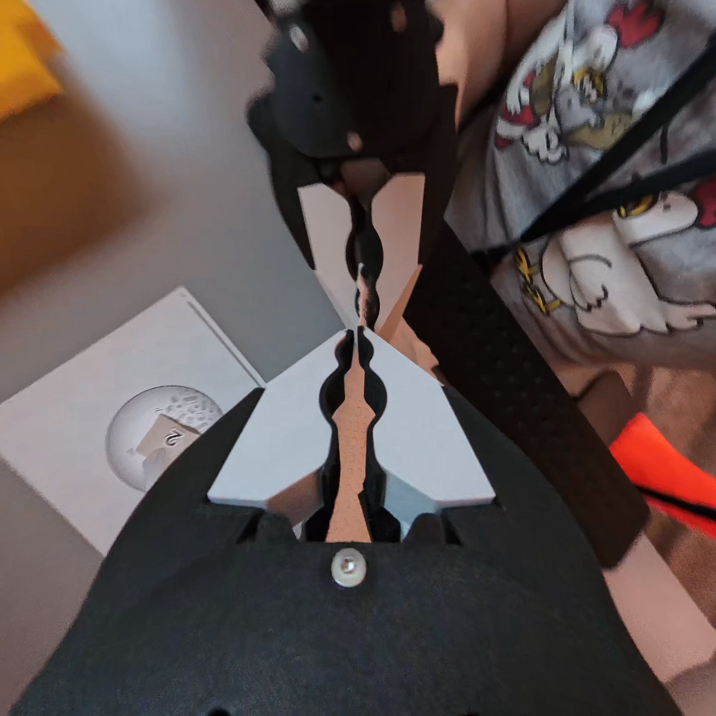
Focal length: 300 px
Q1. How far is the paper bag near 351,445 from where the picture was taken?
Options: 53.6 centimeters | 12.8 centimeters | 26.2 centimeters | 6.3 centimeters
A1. 26.2 centimeters

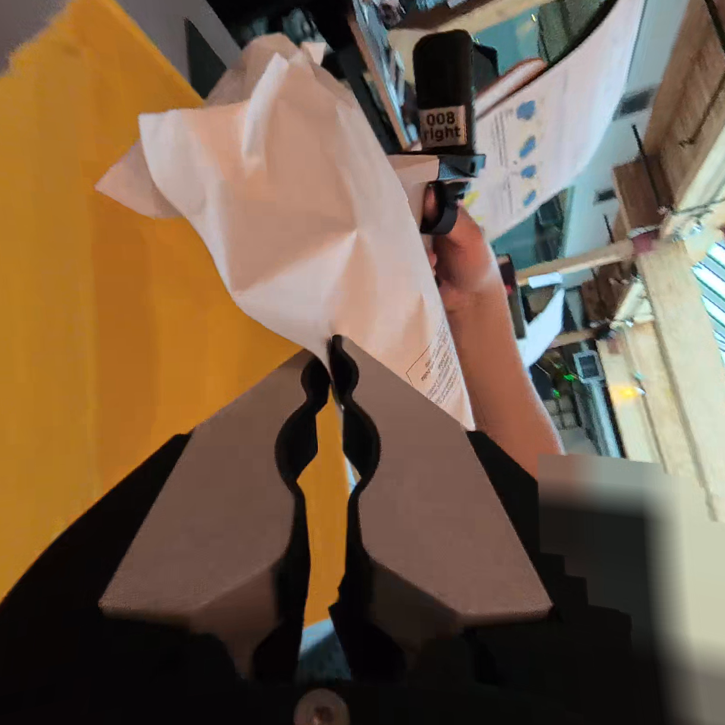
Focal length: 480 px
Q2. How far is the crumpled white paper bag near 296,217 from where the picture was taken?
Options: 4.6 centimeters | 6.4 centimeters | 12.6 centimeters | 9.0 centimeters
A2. 12.6 centimeters

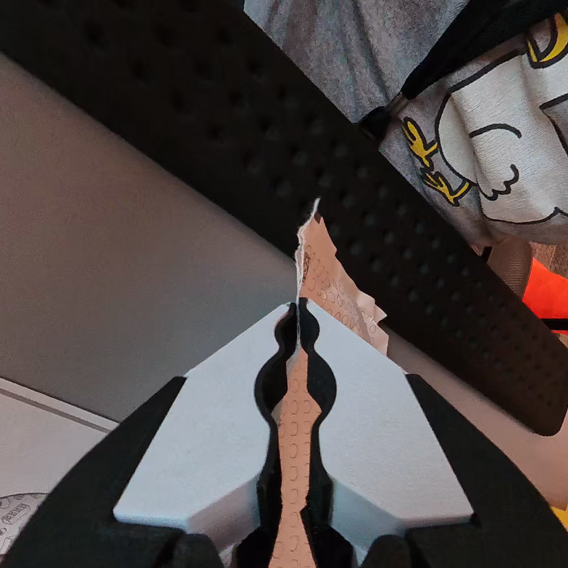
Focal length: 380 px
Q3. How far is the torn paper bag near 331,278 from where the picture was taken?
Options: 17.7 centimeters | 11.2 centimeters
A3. 17.7 centimeters

